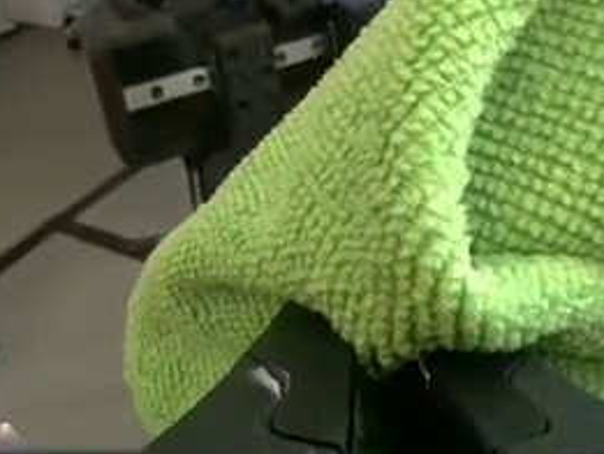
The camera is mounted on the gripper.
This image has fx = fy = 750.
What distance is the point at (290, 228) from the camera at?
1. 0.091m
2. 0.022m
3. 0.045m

1

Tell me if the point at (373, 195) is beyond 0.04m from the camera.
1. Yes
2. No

1

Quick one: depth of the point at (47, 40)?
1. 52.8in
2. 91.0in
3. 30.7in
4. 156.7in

4

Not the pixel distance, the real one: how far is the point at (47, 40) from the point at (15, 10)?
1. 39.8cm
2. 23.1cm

2

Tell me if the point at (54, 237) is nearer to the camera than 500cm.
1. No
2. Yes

2

